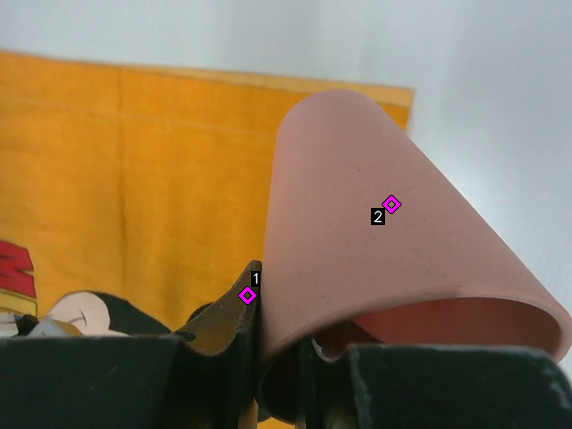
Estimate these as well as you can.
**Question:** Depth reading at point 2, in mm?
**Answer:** 97 millimeters.

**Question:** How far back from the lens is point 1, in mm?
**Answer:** 100 millimeters.

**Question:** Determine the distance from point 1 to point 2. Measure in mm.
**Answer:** 48 millimeters.

